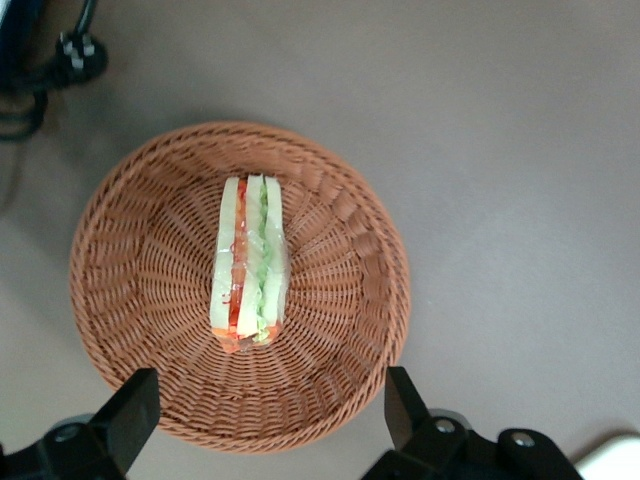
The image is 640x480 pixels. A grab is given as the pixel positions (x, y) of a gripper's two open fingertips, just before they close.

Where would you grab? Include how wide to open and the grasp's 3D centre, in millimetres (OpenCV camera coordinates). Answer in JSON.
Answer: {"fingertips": [[193, 299], [308, 289]], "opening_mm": 85, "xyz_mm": [-52, 35, 278]}

